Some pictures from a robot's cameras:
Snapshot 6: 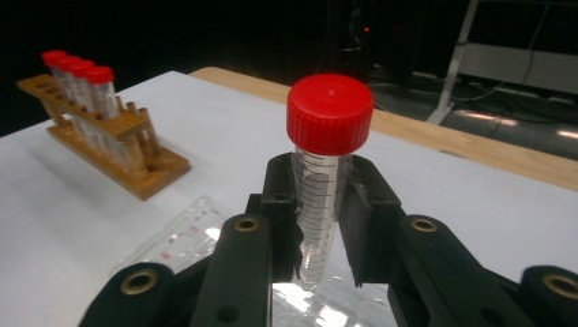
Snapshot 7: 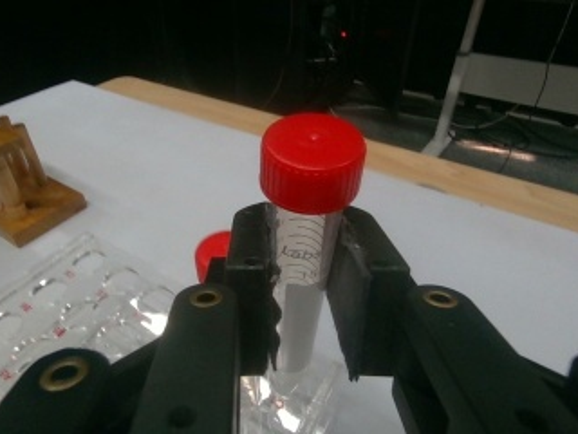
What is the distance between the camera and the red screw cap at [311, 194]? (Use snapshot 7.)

6.6 cm, roughly.

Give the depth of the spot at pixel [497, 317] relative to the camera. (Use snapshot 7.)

Estimated at 26.5 cm.

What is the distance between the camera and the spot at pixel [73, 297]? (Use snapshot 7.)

Around 17.8 cm.

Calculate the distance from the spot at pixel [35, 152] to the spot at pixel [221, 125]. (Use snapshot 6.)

Around 25.3 cm.

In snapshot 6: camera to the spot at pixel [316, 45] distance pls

About 151.9 cm.

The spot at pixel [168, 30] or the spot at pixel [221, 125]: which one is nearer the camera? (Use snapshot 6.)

It looks like the spot at pixel [221, 125] is nearer.

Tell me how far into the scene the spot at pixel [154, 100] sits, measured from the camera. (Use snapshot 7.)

It's 58.7 cm away.

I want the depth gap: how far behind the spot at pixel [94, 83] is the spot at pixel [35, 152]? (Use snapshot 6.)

Looks like 13.1 cm.

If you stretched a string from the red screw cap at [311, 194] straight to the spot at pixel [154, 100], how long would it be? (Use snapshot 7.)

Estimated: 58.9 cm.

